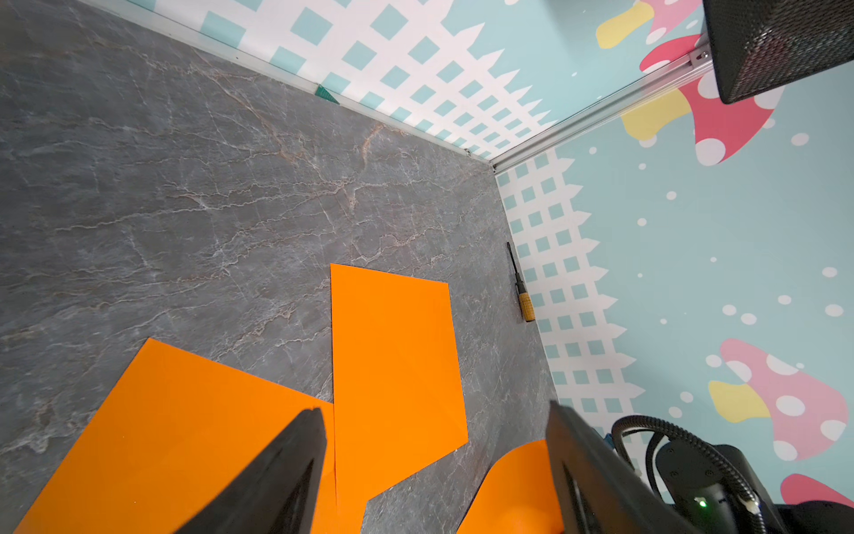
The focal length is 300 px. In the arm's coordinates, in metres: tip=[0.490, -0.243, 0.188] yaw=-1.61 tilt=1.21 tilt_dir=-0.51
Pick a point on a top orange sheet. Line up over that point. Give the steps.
Top orange sheet: pixel (396, 364)
Where the gripper would land: (226, 436)
Gap right in the picture ≈ 0.143 m
Gap up in the picture ≈ 0.064 m
Picture right, in the arm's axes = (cos(yaw), sin(yaw)) = (cos(-1.61), sin(-1.61)) = (-0.039, -0.999)
Picture up, in the arm's axes = (-sin(yaw), cos(yaw)) = (0.999, -0.039)
Move = gap right × picture right + gap up × picture up = 0.143 × (-0.039, -0.999) + 0.064 × (0.999, -0.039) = (0.058, -0.145) m
Goal = tip + move = (0.490, -0.243) + (0.058, -0.145) = (0.548, -0.388) m
Distance to move = √(0.058² + (-0.145)²) = 0.156 m
Already lined up (within 0.02 m)? 0.156 ≥ 0.02, so no
